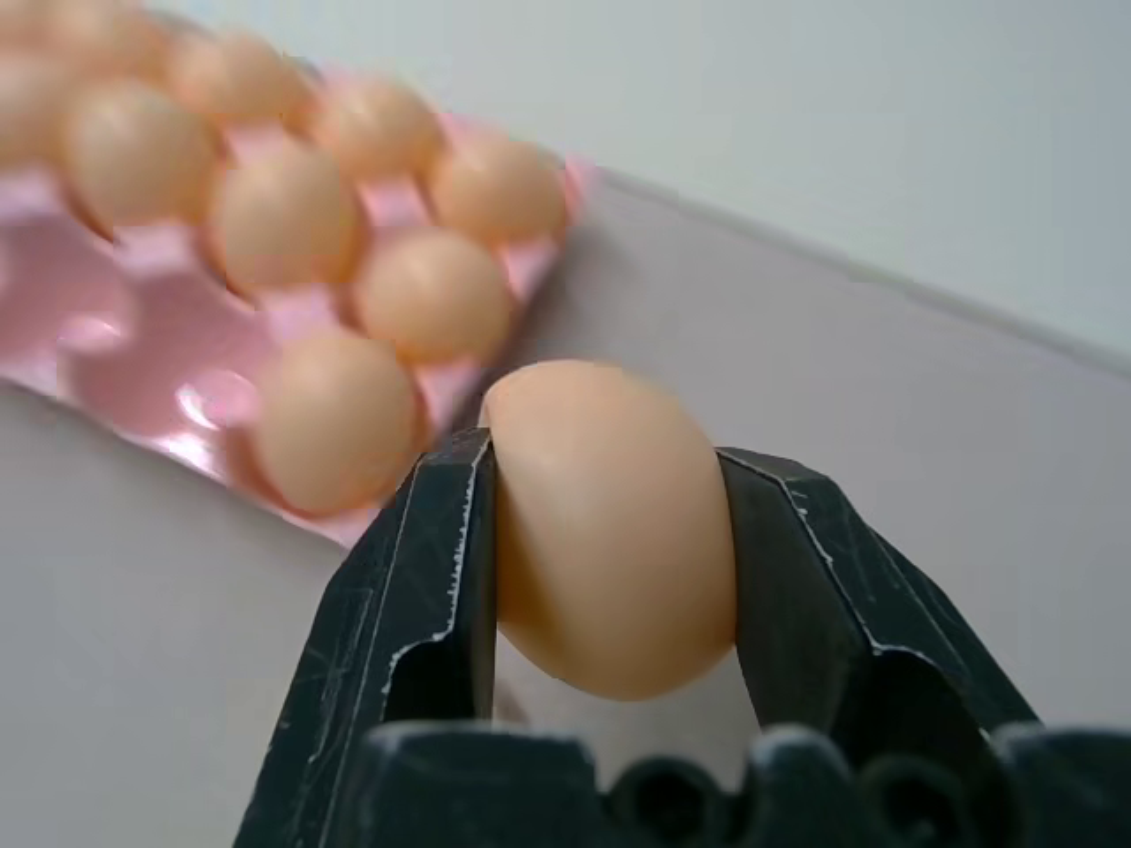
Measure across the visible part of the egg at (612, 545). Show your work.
Real span ≈ 4.6 cm
Opposite edges: (597, 363), (626, 700)
Span in pixels = √((626 − 597)² + (700 − 363)²) = 338 px
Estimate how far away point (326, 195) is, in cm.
19.2
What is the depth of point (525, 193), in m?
0.205
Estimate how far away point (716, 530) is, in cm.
8.8
